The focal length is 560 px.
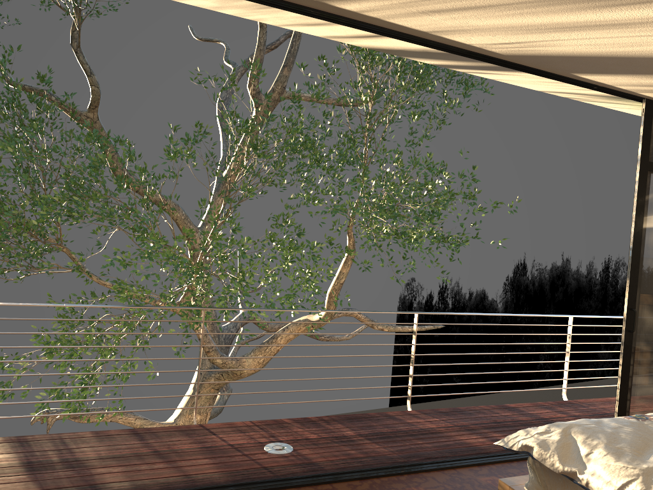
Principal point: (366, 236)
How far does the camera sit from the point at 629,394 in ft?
13.2

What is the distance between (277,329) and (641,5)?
12280mm

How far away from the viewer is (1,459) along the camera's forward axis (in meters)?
2.97

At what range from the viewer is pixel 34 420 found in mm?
10186

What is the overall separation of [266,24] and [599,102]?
7412mm

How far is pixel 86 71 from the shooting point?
923 centimetres

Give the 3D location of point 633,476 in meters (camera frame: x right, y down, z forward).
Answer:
(1.01, 0.91, 2.12)

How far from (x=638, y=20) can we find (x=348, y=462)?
2.71m

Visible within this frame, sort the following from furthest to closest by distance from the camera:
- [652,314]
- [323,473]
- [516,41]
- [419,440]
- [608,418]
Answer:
[652,314] > [419,440] > [323,473] > [516,41] > [608,418]

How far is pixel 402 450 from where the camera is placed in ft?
11.8

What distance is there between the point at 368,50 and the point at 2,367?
5.86m

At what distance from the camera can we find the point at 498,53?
3.27m

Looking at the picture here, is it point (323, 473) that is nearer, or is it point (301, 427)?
point (323, 473)

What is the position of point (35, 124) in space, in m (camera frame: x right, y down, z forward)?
(-3.74, -1.27, 6.38)

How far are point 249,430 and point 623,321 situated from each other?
106 inches

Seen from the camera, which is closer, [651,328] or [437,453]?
[437,453]

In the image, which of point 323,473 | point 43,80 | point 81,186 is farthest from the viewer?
point 43,80

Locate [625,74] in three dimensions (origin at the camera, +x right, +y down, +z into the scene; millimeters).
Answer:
(1512, -942, 3276)

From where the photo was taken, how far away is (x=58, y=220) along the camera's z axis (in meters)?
6.27

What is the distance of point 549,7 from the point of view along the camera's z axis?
226cm

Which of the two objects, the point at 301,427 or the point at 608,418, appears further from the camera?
the point at 301,427

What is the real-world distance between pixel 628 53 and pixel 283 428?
304cm

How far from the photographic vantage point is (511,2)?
226 centimetres
